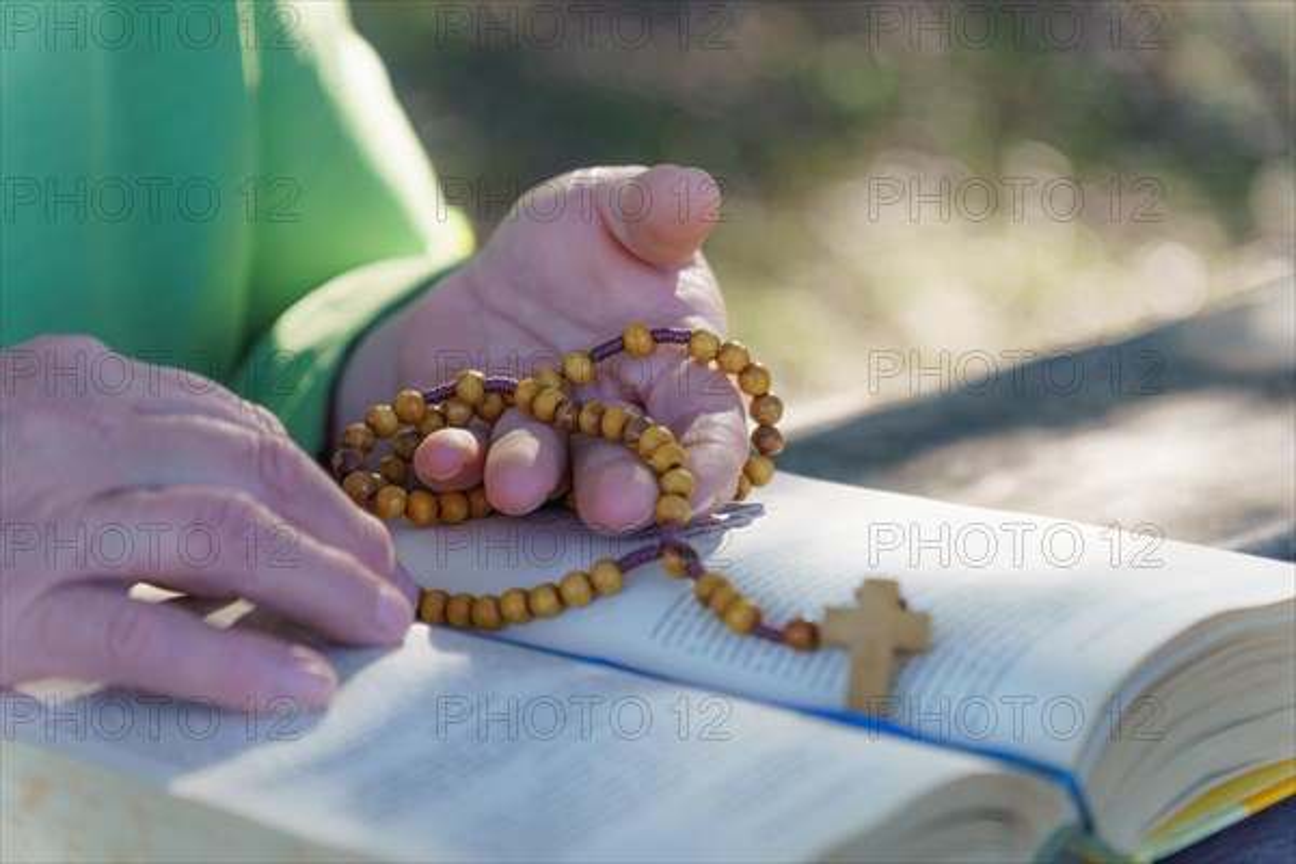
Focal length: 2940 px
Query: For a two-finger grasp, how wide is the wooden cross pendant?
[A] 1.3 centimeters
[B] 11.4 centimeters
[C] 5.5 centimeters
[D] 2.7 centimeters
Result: D
